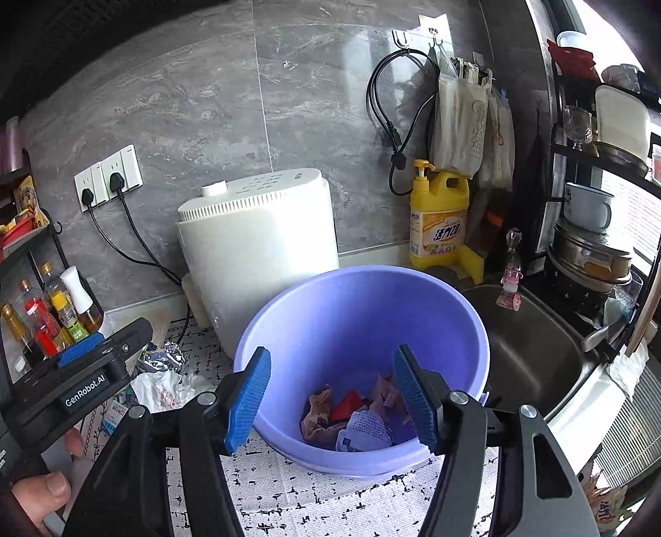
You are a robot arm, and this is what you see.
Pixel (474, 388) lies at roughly 12.5 centimeters from the camera.
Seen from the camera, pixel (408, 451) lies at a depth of 10.7 centimeters.
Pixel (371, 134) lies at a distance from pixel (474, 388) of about 47.6 centimeters.
